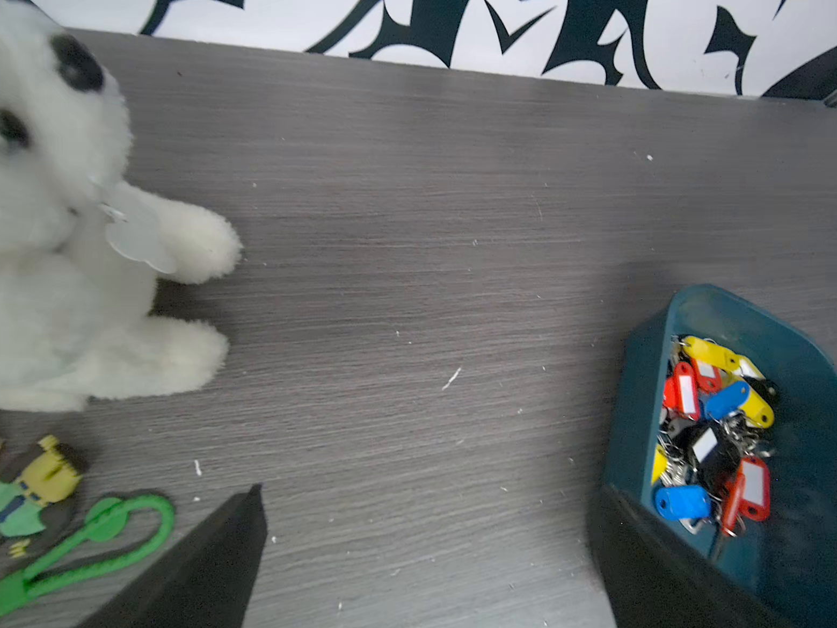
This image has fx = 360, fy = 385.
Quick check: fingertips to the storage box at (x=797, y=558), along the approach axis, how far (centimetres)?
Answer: approx. 9.8 cm
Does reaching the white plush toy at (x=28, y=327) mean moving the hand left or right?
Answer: left
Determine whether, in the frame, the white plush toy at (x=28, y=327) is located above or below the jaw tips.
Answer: above
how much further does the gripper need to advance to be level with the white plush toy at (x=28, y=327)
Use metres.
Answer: approx. 0.052 m
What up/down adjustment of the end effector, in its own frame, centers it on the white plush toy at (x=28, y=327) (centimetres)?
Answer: 2.4 cm up
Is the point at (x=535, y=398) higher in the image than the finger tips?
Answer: yes
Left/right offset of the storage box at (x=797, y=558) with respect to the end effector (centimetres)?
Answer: 28.1 cm to the right
